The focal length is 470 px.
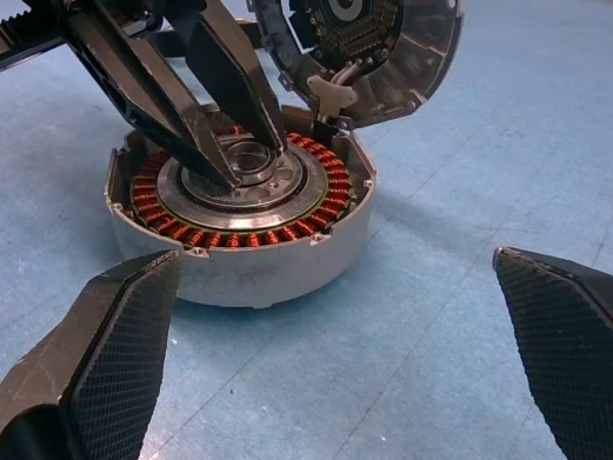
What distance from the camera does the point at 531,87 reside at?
0.298m

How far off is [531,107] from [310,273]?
8.14 inches

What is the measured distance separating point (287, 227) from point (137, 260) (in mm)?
69

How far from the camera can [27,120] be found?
250mm

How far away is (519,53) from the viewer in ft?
1.110

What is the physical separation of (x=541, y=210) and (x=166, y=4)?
6.99 inches

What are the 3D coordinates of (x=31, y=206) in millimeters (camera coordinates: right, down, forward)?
(-121, -10, 197)

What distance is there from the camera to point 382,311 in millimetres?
164

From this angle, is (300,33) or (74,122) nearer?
(300,33)

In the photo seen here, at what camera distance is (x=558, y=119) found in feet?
0.881

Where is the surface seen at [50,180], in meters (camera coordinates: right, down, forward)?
(-0.120, -0.023, 0.211)

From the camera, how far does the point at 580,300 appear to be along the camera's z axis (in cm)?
7.5

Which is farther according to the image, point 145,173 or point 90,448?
point 145,173

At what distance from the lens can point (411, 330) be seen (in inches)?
6.25

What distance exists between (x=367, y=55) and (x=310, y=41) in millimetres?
28

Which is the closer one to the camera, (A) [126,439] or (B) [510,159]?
(A) [126,439]

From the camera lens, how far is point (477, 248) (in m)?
0.189
